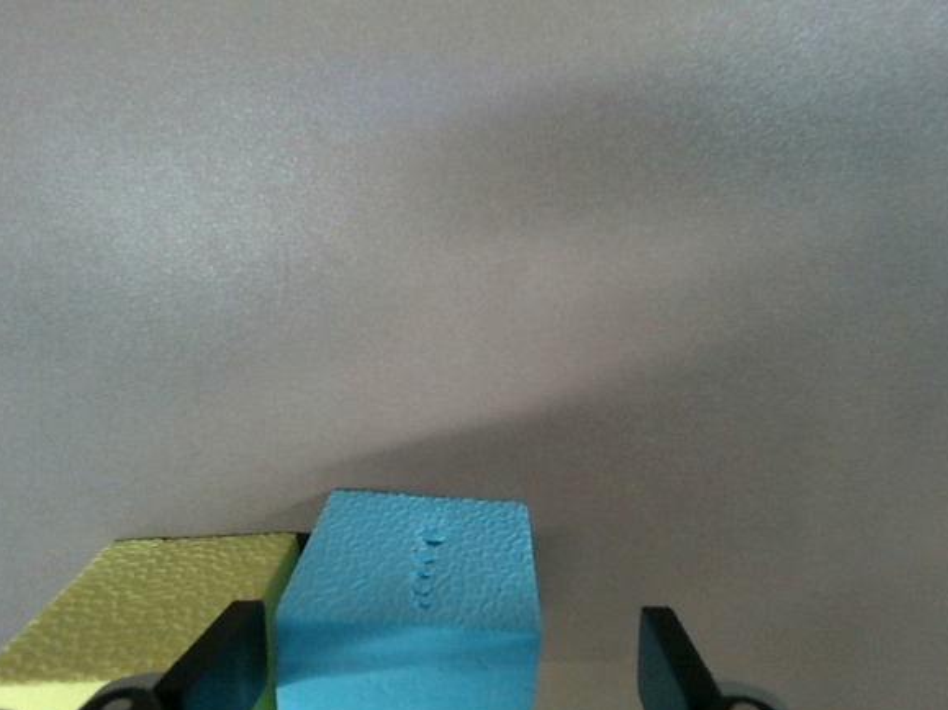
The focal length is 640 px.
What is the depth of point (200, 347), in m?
0.18
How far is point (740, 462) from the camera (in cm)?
18.9
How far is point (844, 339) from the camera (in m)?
0.18
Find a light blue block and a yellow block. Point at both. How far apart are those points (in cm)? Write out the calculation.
Light blue block: at (410, 609), depth ≈ 14.3 cm
Yellow block: at (144, 601), depth ≈ 17.1 cm
Gap across the image ≈ 7.6 cm
Depth gap = 17.1 - 14.3 = 2.8 cm
Straight-line distance = sqrt(gap across the image^2 + depth gap^2) = sqrt(7.6^2 + 2.8^2) = 8.1 cm
